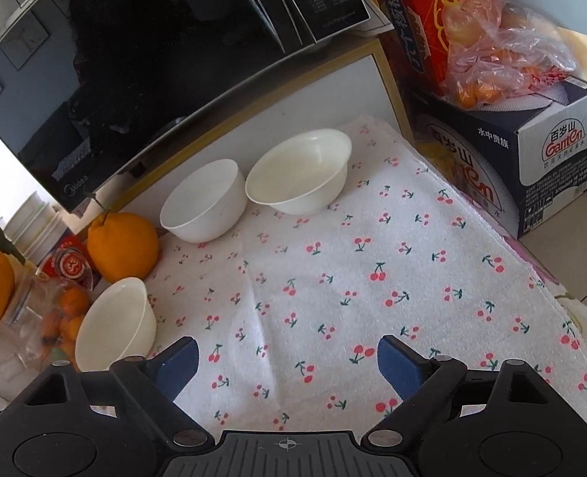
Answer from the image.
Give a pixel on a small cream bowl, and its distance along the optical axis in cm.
(300,172), 36 cm
